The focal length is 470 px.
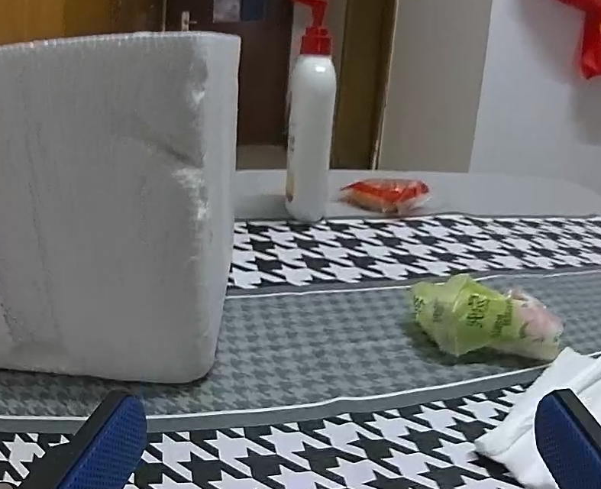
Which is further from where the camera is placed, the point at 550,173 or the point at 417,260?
the point at 550,173

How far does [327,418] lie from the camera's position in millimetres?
209

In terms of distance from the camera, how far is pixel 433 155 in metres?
1.705

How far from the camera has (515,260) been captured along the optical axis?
0.374 meters

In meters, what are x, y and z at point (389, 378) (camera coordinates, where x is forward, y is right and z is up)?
(0.237, 0.046, -0.070)

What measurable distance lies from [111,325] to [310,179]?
0.812 feet

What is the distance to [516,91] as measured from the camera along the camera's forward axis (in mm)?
1361

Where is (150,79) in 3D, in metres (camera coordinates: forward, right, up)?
(0.162, -0.057, 0.061)

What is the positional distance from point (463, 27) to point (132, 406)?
64.61 inches

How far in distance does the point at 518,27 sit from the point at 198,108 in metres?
1.463

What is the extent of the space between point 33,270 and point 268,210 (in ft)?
0.920

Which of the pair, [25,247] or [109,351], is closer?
[25,247]

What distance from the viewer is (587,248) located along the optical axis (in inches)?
16.24

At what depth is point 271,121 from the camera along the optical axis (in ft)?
12.871

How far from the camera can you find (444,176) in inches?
23.32

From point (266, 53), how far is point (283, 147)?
82.0 cm

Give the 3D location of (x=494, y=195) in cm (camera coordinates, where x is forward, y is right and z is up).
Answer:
(54.0, 23.7, 6.2)

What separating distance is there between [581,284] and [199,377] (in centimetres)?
30.8

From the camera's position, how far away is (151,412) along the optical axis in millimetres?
205

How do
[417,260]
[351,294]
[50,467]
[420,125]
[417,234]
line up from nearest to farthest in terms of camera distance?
[50,467]
[351,294]
[417,260]
[417,234]
[420,125]

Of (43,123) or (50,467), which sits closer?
(50,467)

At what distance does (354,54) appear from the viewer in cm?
271.6

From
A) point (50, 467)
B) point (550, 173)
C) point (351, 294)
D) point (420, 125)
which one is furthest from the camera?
point (420, 125)
